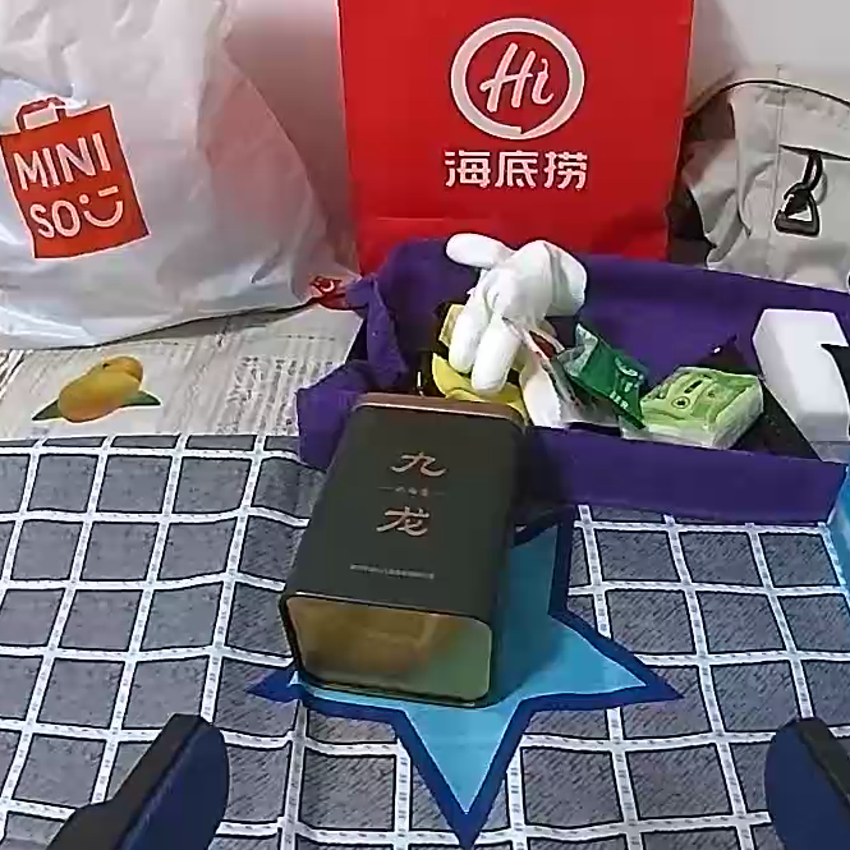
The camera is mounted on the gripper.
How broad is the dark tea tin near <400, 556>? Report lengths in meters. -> 0.078
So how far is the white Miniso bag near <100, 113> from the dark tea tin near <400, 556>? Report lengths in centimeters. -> 31.3
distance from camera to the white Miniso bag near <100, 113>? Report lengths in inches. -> 14.1
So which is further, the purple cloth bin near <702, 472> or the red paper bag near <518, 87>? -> red paper bag
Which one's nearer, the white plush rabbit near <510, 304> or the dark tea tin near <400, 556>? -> dark tea tin
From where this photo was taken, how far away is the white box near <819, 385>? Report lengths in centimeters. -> 41.4
